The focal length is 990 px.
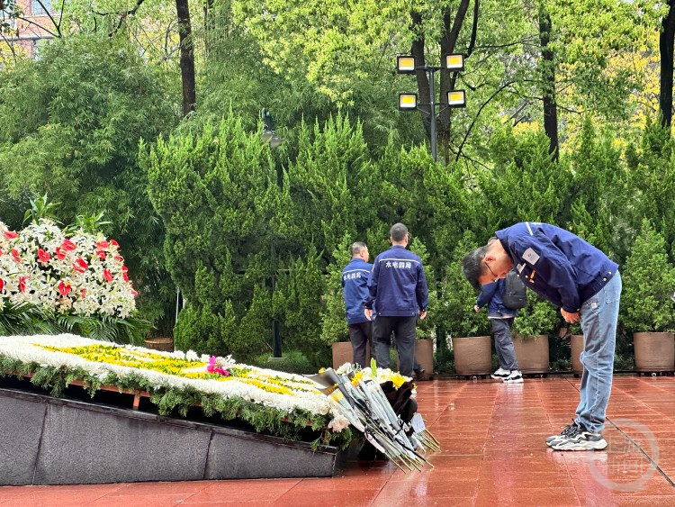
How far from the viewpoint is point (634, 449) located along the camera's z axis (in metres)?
6.89

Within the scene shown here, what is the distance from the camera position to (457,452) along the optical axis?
23.3 ft

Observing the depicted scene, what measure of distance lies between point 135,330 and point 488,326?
5896mm

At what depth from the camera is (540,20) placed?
2361 cm

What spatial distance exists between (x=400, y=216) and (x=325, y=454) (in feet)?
33.4

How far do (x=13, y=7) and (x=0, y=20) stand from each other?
1.83 feet

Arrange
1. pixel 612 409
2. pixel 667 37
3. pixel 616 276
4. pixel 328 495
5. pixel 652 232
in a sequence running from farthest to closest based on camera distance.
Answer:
pixel 667 37
pixel 652 232
pixel 612 409
pixel 616 276
pixel 328 495

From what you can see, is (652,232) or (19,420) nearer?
(19,420)

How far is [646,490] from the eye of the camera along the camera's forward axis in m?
5.47

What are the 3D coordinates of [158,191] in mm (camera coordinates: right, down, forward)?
(-3059, -1063, 16891)

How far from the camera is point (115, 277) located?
1121 centimetres

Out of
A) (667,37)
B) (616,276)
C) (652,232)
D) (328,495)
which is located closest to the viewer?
(328,495)

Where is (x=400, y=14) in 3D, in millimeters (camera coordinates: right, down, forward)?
(1352, -5157, 21328)

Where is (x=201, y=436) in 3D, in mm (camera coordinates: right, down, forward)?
(-894, 1198, 6469)

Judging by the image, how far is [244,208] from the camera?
55.1 ft

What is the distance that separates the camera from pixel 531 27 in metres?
27.8

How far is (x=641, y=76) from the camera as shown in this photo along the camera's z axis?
23.8 metres

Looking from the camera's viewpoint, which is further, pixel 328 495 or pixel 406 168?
pixel 406 168

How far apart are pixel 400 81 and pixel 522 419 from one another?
655 inches

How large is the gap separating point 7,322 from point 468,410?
469 centimetres

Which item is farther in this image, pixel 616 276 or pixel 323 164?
pixel 323 164

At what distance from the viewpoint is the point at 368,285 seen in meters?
12.1

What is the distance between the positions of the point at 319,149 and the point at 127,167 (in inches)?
267
